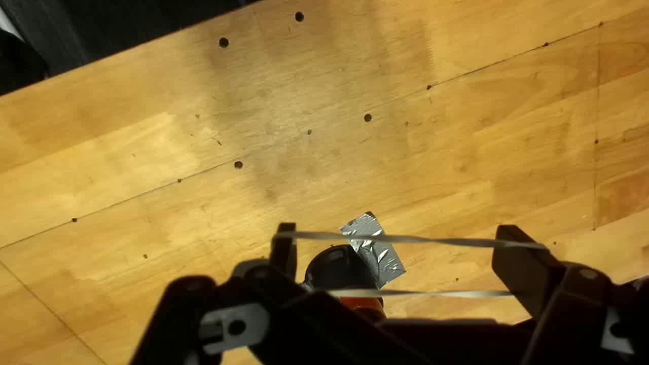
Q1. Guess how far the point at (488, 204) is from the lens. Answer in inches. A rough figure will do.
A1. ~20 inches

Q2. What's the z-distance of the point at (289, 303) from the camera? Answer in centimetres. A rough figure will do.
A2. ~9 centimetres

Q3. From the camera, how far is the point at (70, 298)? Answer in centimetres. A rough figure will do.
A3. ~47 centimetres

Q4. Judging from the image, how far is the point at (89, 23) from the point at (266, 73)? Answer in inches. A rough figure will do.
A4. ~31 inches

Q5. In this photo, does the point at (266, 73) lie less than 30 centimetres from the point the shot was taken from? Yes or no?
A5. no

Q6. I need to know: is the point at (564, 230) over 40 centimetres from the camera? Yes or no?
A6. yes

